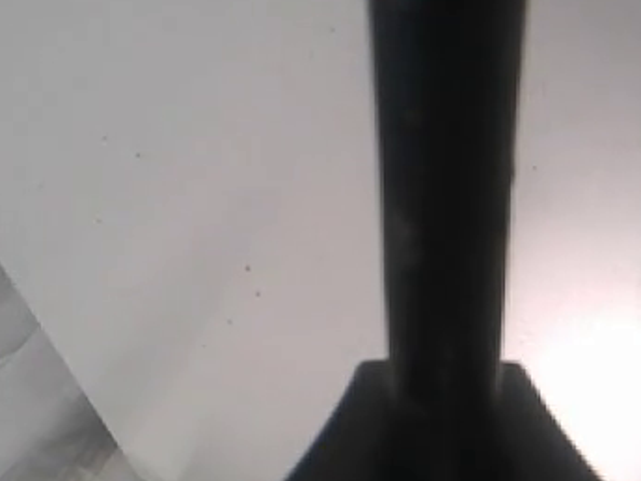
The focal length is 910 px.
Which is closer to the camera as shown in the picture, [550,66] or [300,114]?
[550,66]

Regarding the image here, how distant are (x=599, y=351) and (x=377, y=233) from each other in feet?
0.193

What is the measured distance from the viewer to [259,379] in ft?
1.237

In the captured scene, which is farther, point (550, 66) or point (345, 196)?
point (345, 196)

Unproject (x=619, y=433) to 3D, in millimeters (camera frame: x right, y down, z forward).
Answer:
(72, 46, 217)

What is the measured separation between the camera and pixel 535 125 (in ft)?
0.505

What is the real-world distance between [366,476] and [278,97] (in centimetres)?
12.7

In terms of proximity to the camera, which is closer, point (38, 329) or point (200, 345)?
point (200, 345)

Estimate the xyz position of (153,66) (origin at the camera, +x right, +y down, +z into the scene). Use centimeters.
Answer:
(-4.0, -4.3, 22.8)

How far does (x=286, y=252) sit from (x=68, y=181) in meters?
0.112

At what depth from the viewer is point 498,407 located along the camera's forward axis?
100 millimetres

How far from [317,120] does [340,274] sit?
0.211 feet

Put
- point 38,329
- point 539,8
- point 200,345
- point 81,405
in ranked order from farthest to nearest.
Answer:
point 81,405, point 38,329, point 200,345, point 539,8

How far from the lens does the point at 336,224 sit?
9.08 inches

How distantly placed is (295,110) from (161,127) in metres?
0.064

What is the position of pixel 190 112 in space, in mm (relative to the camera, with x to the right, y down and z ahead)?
(-32, -32, 235)

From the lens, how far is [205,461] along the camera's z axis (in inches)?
23.00

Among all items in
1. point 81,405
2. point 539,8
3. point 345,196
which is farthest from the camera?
point 81,405

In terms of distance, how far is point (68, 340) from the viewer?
0.573 meters

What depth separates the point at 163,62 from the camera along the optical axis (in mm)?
224

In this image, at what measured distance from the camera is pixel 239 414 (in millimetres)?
443

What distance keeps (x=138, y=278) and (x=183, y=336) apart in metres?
0.037

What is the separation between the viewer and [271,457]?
46.7 centimetres
